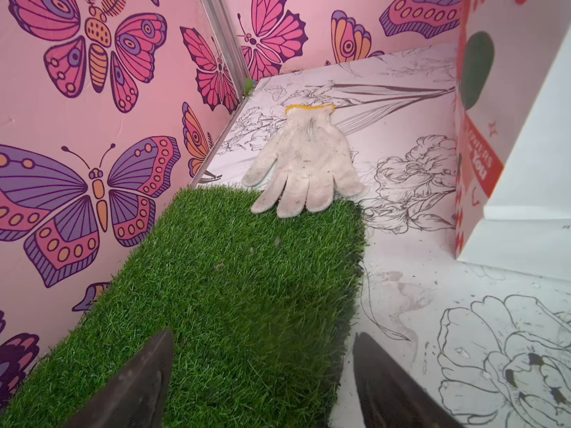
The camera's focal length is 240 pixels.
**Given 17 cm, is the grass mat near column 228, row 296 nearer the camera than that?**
No.

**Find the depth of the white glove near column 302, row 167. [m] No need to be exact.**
0.31 m.

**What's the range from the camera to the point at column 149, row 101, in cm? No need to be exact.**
35 cm.

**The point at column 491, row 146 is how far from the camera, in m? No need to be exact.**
0.15 m.

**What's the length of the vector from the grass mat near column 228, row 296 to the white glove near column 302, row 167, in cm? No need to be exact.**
17 cm.

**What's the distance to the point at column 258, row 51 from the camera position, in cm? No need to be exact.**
52 cm.

